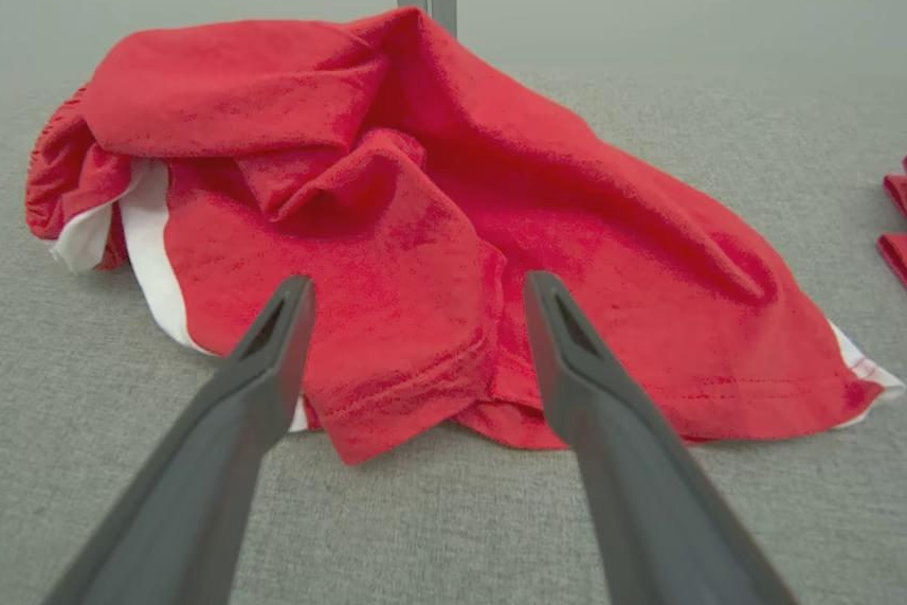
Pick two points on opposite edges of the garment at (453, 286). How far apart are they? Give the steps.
Real span ≈ 14.5 cm
Endpoints: (343, 459), (567, 110)
Span in pixels = √((567 - 343)² + (459 - 110)²) = 415 px
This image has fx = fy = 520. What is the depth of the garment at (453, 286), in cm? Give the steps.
Distance from the camera = focal length × real span / span in pixels = 520 × 14.5 / 415 = 18.2 cm
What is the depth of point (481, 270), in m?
0.170
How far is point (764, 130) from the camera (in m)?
0.294
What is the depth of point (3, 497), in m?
0.176
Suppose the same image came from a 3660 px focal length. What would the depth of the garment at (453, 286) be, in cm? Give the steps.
Distance from the camera = focal length × real span / span in pixels = 3660 × 14.5 / 415 = 127.9 cm
